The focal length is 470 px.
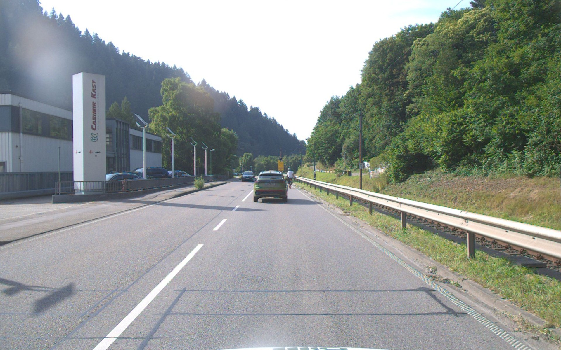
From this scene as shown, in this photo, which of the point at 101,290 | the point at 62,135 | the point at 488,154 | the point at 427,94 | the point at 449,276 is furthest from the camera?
the point at 427,94

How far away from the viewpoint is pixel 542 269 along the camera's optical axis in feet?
22.8

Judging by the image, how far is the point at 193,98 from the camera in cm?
7408

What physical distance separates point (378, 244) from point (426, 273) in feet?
8.91

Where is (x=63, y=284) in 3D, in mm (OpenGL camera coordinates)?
(-2977, -1436, -6338)

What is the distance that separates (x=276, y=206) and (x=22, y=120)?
19.4 m

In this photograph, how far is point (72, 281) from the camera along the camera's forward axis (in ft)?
21.2

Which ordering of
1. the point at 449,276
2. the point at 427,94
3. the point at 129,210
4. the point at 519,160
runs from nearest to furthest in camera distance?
1. the point at 449,276
2. the point at 129,210
3. the point at 519,160
4. the point at 427,94

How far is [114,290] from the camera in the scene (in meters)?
6.06

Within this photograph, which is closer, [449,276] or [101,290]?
[101,290]

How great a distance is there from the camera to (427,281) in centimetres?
658

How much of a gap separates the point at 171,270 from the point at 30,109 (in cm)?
2899

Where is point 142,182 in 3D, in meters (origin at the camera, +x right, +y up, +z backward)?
(-8.35, -0.55, -27.62)

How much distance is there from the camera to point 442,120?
111ft

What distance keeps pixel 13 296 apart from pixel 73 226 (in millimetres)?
7390

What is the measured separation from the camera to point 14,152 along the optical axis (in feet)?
96.2

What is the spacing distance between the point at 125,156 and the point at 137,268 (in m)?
42.4

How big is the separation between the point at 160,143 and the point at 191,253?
61800 millimetres

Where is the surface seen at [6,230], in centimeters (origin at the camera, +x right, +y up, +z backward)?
(-687, -138, -1165)

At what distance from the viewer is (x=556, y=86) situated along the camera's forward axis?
21727mm

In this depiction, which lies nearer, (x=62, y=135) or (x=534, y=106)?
(x=534, y=106)

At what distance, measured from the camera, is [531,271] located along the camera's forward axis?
693 cm

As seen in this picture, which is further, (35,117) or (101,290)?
(35,117)
